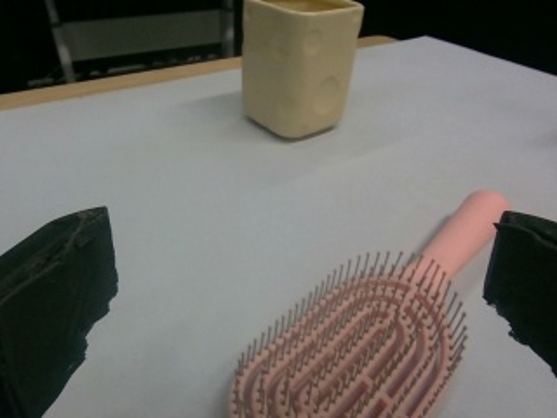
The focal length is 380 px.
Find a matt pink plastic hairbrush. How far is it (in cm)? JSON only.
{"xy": [355, 356], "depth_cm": 16.7}
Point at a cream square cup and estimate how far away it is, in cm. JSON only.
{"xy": [301, 32], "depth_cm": 28.8}
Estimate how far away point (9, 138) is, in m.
0.328
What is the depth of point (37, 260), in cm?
6.6
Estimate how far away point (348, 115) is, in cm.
40.2
